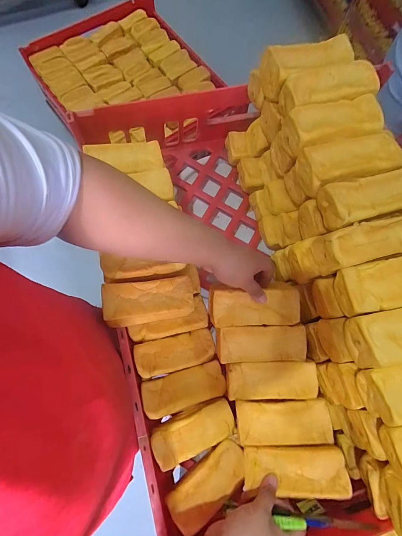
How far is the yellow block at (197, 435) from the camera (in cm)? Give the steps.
Edges: (153, 455), (232, 410)
Real span ≈ 14.4 cm
Span in the image = sqrt((232 - 153)^2 + (455 - 410)^2) = 91 px
Focal length ≈ 280 px
Distance from the camera = focal length * real span / span in the image = 280 * 14.4 / 91 = 44.3 cm
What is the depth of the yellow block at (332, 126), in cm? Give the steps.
Edges: (281, 137), (379, 105)
Real span ≈ 15.4 cm
Span in the image = sqrt((379 - 281)^2 + (137 - 105)^2) = 103 px
Distance from the camera = focal length * real span / span in the image = 280 * 15.4 / 103 = 41.9 cm
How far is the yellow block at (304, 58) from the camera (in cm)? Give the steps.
Edges: (260, 82), (346, 35)
Real span ≈ 15.7 cm
Span in the image = sqrt((346 - 260)^2 + (82 - 35)^2) = 98 px
Distance from the camera = focal length * real span / span in the image = 280 * 15.7 / 98 = 44.9 cm
